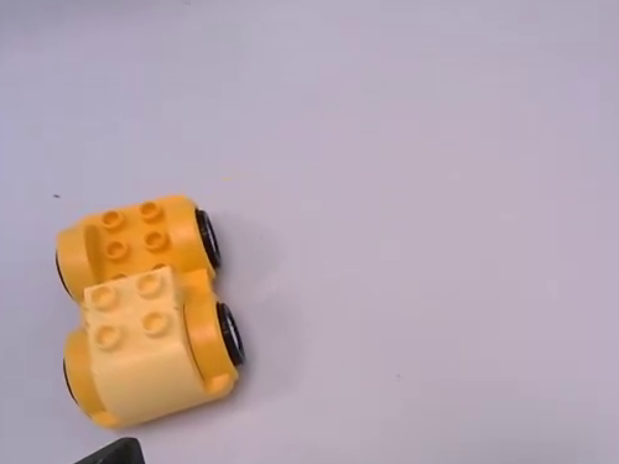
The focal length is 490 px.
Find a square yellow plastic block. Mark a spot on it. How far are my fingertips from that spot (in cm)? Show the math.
Where the fingertips would meet: at (385, 463), depth ~ 9.5 cm
Square yellow plastic block: at (145, 373), depth ~ 16.8 cm
Ahead = object depth - fingertip depth = 16.8 - 9.5 = 7.3 cm
Right of the fingertips ~ -8.3 cm
Down from the fingertips ~ -0.4 cm
Total distance = sqrt(ahead**2 + right**2 + down**2) = sqrt(7.3**2 + (-8.3)**2 + (-0.4)**2) = 11.1 cm
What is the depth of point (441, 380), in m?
0.208
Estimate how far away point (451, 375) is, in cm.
21.0
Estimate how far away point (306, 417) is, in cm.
19.9
